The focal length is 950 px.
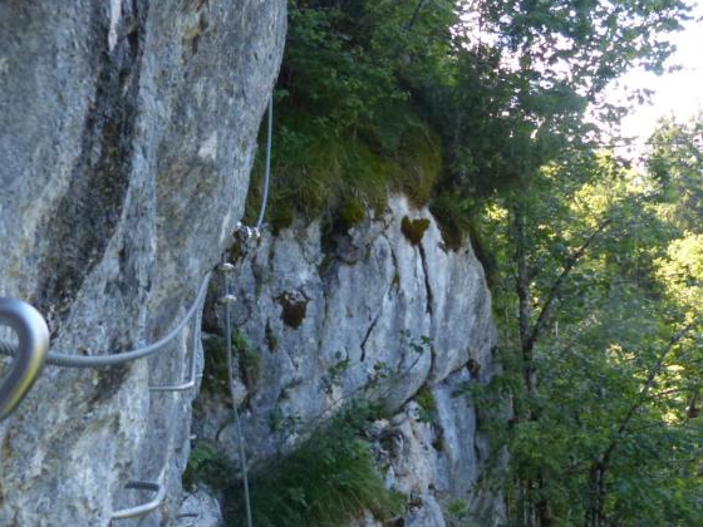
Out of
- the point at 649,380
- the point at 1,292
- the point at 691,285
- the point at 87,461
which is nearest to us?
the point at 1,292

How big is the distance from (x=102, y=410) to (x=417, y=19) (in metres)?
6.62

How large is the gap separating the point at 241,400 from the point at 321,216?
1.78 meters

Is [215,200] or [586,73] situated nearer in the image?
[215,200]

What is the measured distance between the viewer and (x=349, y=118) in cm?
772

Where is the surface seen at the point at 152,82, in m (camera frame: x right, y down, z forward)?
(-0.57, -0.51, 2.79)

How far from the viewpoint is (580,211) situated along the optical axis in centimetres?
1104

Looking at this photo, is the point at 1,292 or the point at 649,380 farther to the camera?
the point at 649,380

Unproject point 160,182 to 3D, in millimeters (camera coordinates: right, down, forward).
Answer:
(-663, -278, 3365)

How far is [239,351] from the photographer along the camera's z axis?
259 inches

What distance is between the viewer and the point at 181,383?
4269mm

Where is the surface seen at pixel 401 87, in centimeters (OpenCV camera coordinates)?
(47, -164, 898)

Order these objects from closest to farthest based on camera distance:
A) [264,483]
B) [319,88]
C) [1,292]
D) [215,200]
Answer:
[1,292] → [215,200] → [264,483] → [319,88]

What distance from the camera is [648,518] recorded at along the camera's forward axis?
28.7 feet

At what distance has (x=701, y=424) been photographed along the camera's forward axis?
878cm

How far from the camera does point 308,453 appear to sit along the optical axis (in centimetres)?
663

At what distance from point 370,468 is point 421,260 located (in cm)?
236

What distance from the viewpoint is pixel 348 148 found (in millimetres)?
8092

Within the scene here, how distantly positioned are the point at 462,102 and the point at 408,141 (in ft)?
2.19

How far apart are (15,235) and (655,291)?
406 inches

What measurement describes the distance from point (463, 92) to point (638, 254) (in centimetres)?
269

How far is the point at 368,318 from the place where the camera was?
7.80 metres

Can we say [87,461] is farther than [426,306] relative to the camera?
No
